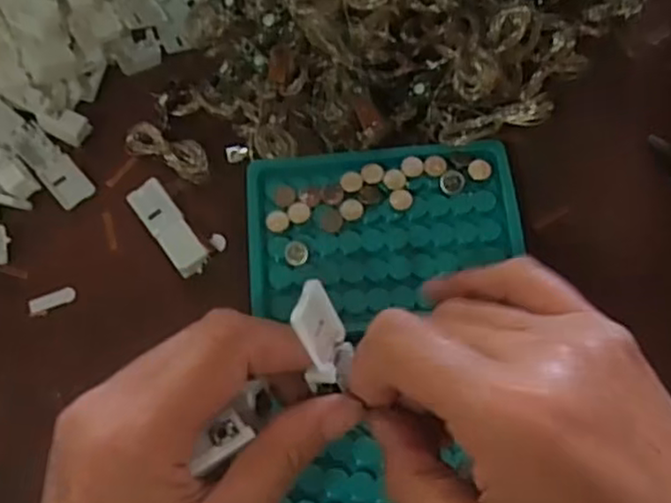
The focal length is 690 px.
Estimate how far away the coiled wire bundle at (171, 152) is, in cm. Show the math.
Endpoints: (128, 132), (209, 172)
Actual span ~ 5.0 cm
Span in the image = sqrt((209 - 128)**2 + (172 - 132)**2) = 90 px
Depth = focal length * actual span / span in the image = 690 * 5.0 / 90 = 38.3 cm
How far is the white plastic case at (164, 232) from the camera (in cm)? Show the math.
Endpoints: (139, 186), (201, 272)
Actual span ~ 5.5 cm
Span in the image = sqrt((201 - 139)**2 + (272 - 186)**2) = 106 px
Depth = focal length * actual span / span in the image = 690 * 5.5 / 106 = 35.8 cm
